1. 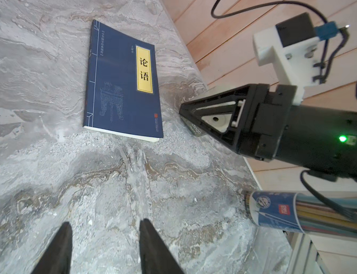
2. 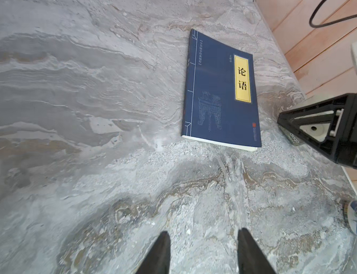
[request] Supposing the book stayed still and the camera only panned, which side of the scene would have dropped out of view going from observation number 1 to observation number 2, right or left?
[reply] right
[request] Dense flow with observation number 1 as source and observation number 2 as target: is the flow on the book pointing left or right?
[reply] right
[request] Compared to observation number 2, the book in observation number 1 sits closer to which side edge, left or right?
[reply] left
